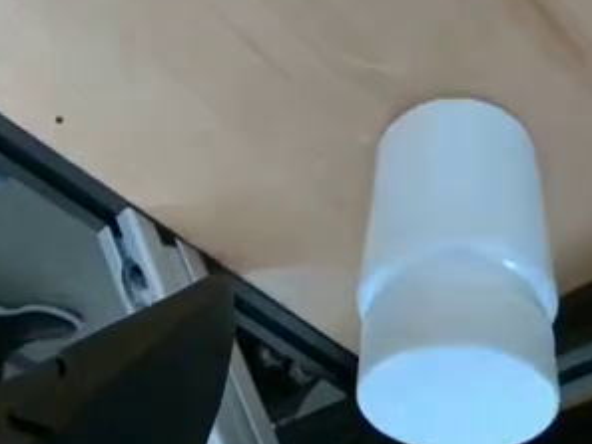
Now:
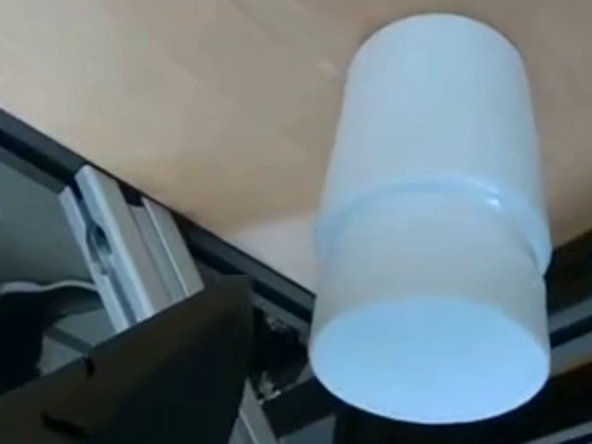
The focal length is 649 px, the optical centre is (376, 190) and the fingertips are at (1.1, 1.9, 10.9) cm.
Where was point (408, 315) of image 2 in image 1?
[439, 360]
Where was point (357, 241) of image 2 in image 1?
[395, 299]
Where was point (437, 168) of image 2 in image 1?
[463, 235]
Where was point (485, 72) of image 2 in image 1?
[500, 153]
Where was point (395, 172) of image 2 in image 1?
[427, 239]
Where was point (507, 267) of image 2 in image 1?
[520, 321]
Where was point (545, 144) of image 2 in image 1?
[544, 210]
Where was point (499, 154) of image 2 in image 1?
[512, 224]
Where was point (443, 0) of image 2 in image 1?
[465, 85]
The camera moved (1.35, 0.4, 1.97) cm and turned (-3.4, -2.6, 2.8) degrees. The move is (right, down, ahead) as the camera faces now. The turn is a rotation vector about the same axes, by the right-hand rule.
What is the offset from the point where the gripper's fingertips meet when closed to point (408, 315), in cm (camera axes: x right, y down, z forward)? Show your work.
In image 1: (439, 360)
Lens distortion: small
Without the rotation = (439, 360) rotated by (3.4, 2.6, -2.8) degrees = (475, 316)
Parallax in x = 475 - 408 = 67 px
Pixels from centre = 475 - 376 = 99 px
Depth = (focal length · move right - pixels from centre · move ahead) / parallax = (649 · 1.35 - 99 · 1.97) / 67 = (876.15 - 195.03) / 67 = 681.12 / 67 = 10.2 cm
Right of the camera = (x - centre x) · depth / focal length = (408 - 376) · 10.2 / 649 = 0.5 cm
Down from the camera = (y - centre y) · depth / focal length = (315 - 190) · 10.2 / 649 = 2.0 cm
From the fingertips = (right, down, depth) - fingertips = (0.5, 2.0, 10.2) - (1.1, 1.9, 10.9) = (-0.6, 0.1, -0.7) cm
Would the fingertips close on that exact spot? yes
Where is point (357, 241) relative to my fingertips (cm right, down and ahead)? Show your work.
In image 1: (395, 299)
Lens distortion: small
Without the rotation = (395, 299) rotated by (3.4, 2.6, -2.8) degrees = (429, 258)
Parallax in x = 429 - 357 = 72 px
Pixels from centre = 429 - 376 = 53 px
Depth = (focal length · move right - pixels from centre · move ahead) / parallax = (649 · 1.35 - 53 · 1.97) / 72 = (876.15 - 104.41) / 72 = 771.74 / 72 = 10.7 cm
Right of the camera = (x - centre x) · depth / focal length = (357 - 376) · 10.7 / 649 = -0.3 cm
Down from the camera = (y - centre y) · depth / focal length = (241 - 190) · 10.7 / 649 = 0.8 cm
From the fingertips = (right, down, depth) - fingertips = (-0.3, 0.8, 10.7) - (1.1, 1.9, 10.9) = (-1.4, -1.1, -0.2) cm
Would the fingertips close on that exact spot? maybe
